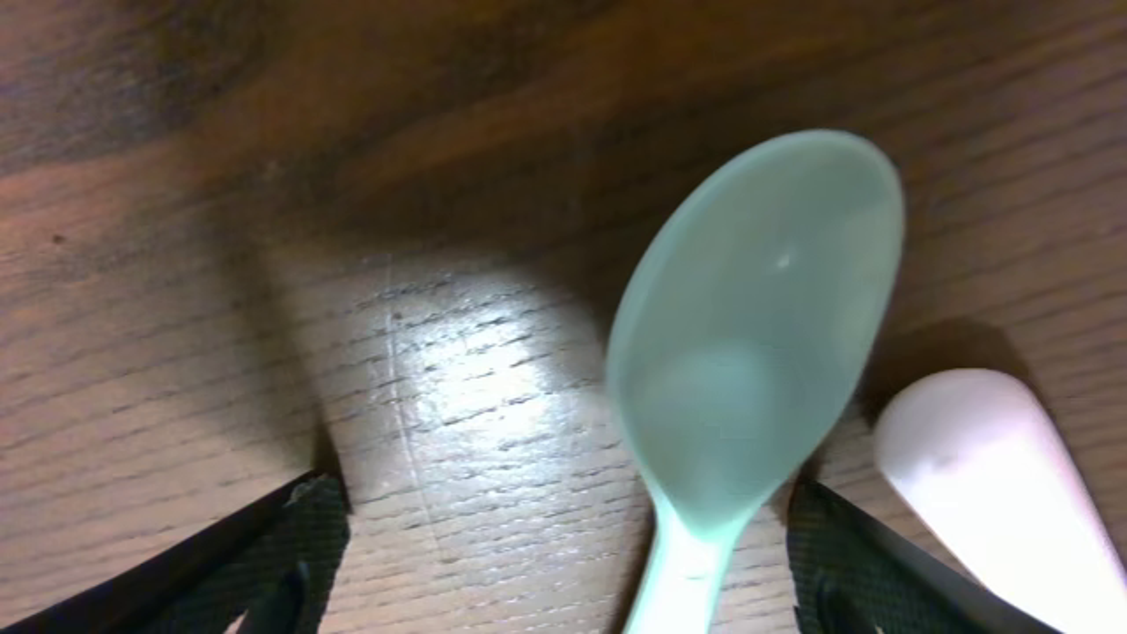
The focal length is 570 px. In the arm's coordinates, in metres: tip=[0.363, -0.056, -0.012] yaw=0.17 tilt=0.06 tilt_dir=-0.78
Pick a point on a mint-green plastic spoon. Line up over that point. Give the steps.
Mint-green plastic spoon: at (761, 284)
Where the gripper would land: (556, 515)
Gap right in the picture ≈ 0.025 m
Gap up in the picture ≈ 0.045 m
Picture right, in the arm's axes = (cos(yaw), sin(yaw)) = (cos(0.17), sin(0.17)) = (0.986, 0.169)
Picture up, in the arm's axes = (-sin(yaw), cos(yaw)) = (-0.169, 0.986)
Move = gap right × picture right + gap up × picture up = 0.025 × (0.986, 0.169) + 0.045 × (-0.169, 0.986) = (0.017, 0.049) m
Target = tip + move = (0.363, -0.056) + (0.017, 0.049) = (0.380, -0.007) m
Length of the move = √(0.017² + 0.049²) = 0.052 m
Lined up before the move (within 0.02 m)? 0.052 ≥ 0.02, so no
